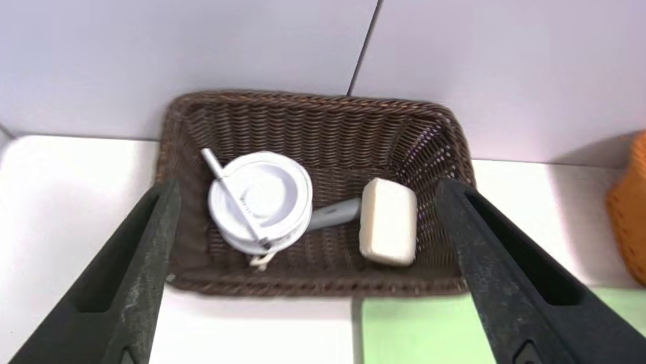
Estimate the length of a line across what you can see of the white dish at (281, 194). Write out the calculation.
Physical size ≈ 11.0 cm
Opposite edges: (208, 203), (311, 203)
Apparent size = 311 − 208 = 103 px
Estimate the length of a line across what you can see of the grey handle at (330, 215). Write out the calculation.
Physical size ≈ 5.8 cm
Opposite edges: (310, 221), (360, 207)
Apparent size = √((360 − 310)² + (221 − 207)²) = 52 px
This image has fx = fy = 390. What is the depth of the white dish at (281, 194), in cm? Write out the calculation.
Depth = focal length × physical size / apparent size = 390 × 11.0 / 103 = 41.7 cm
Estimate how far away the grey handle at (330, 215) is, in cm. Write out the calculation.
Depth = focal length × physical size / apparent size = 390 × 5.8 / 52 = 43.5 cm
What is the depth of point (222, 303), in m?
0.415
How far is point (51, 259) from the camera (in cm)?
42.7
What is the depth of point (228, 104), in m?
0.403
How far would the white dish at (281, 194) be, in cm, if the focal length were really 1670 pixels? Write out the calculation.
Depth = focal length × physical size / apparent size = 1670 × 11.0 / 103 = 178.3 cm
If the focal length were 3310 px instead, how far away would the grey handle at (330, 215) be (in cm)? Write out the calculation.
Depth = focal length × physical size / apparent size = 3310 × 5.8 / 52 = 369.2 cm
